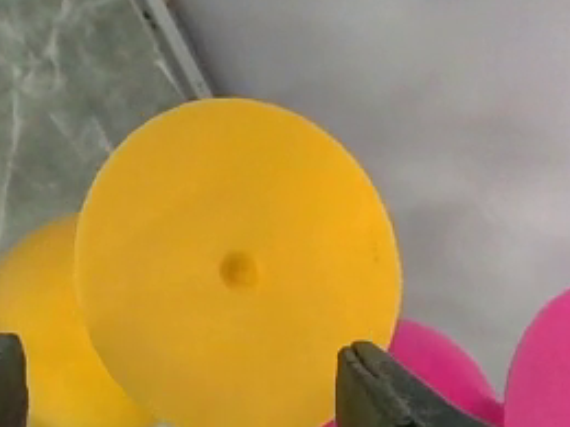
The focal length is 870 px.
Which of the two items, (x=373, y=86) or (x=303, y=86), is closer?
(x=373, y=86)

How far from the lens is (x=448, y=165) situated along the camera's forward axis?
0.438 meters

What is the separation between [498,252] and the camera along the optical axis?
43.6 centimetres

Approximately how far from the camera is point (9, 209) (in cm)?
46.6

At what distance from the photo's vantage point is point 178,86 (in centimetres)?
53.5

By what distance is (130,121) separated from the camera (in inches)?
20.01

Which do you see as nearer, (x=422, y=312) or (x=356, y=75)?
(x=356, y=75)

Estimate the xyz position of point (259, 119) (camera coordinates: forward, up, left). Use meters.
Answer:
(0.194, 0.021, 0.006)

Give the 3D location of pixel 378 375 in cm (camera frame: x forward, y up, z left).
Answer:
(12.1, -2.3, -1.3)

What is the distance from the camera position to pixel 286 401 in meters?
0.183

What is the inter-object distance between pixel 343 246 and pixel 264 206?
0.068 ft

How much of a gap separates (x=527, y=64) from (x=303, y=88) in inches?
6.36

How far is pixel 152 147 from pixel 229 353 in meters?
0.046

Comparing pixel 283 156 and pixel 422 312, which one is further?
pixel 422 312

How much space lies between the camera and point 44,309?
25.3 centimetres

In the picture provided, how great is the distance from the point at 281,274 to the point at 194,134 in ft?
0.118

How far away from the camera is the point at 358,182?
202 millimetres

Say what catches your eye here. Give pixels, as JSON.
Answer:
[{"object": "yellow wine glass", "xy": [237, 268]}]
